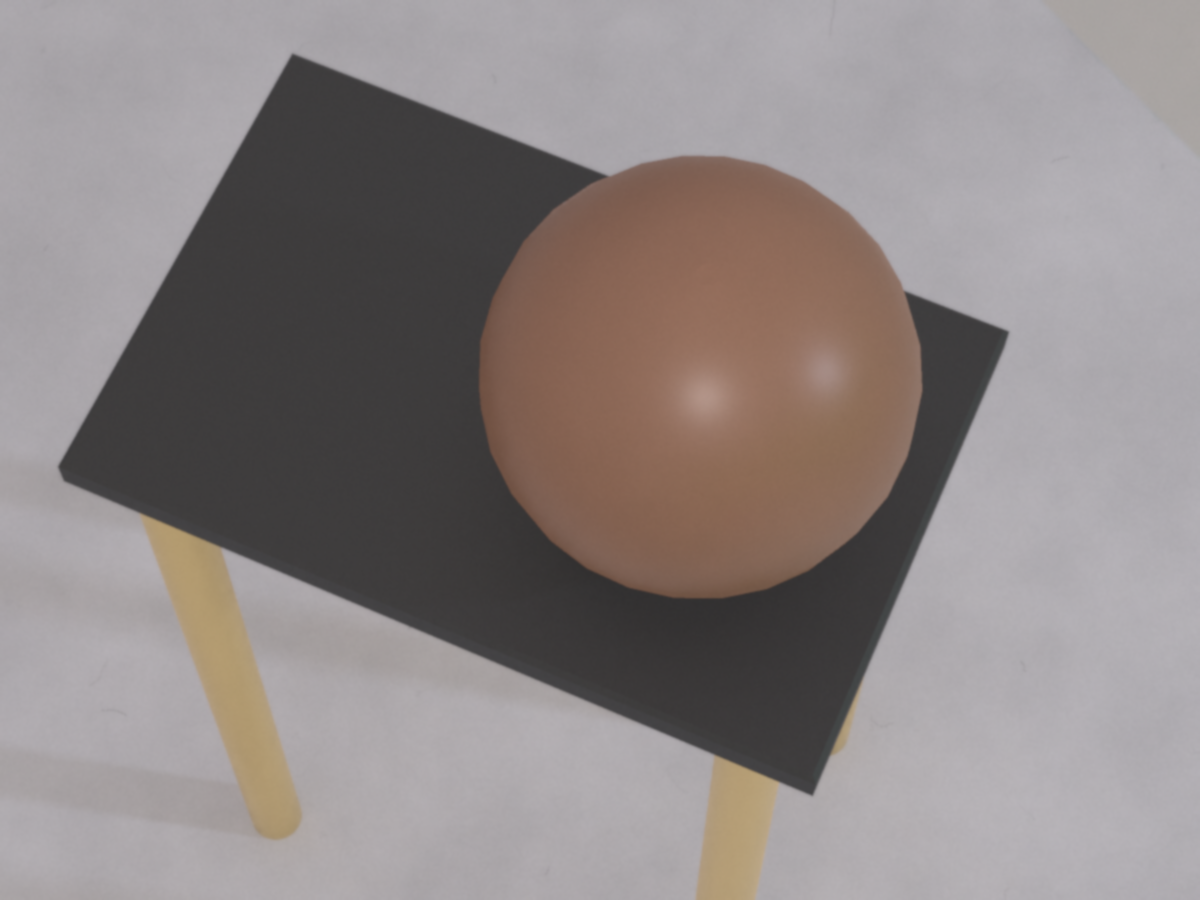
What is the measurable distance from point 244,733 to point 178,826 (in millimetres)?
79

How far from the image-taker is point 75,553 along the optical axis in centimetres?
67.6

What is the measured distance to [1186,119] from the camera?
1701mm

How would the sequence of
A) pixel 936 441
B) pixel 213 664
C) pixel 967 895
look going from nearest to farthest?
pixel 936 441 → pixel 213 664 → pixel 967 895

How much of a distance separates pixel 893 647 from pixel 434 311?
22.5 centimetres

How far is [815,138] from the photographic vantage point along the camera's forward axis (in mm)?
723

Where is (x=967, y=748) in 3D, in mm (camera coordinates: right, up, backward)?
(84, -68, -657)

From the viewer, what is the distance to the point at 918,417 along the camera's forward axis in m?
0.47

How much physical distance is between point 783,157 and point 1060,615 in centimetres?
13.7

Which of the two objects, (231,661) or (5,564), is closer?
(231,661)

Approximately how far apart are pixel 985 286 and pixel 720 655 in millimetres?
276

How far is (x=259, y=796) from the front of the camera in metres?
0.62

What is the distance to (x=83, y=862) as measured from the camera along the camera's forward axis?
0.65 m

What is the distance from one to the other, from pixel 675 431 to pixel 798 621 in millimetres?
63

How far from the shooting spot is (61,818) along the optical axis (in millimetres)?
650

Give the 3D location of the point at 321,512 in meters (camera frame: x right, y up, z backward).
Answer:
(-0.045, -0.010, -0.460)

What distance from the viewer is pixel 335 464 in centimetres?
46.4

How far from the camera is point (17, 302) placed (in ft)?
2.31

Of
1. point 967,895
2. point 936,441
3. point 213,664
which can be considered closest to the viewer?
point 936,441

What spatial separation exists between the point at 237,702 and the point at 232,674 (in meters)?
0.02

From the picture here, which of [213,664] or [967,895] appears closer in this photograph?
[213,664]

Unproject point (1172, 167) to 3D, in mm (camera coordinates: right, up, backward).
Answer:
(144, 71, -720)
